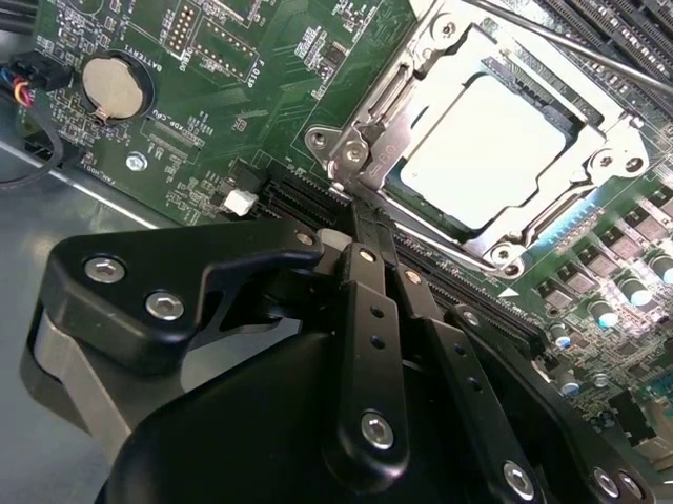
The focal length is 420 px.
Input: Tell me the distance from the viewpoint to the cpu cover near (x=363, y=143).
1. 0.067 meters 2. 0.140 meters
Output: 2
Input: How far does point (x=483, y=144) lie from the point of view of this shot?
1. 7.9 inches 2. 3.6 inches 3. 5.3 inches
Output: 3
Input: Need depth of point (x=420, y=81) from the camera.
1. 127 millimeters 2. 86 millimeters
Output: 1
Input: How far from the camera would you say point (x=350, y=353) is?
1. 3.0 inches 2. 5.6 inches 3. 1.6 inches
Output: 1
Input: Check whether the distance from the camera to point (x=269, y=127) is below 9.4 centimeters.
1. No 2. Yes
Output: 1
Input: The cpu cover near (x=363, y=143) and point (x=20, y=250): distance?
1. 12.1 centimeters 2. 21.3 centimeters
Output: 1
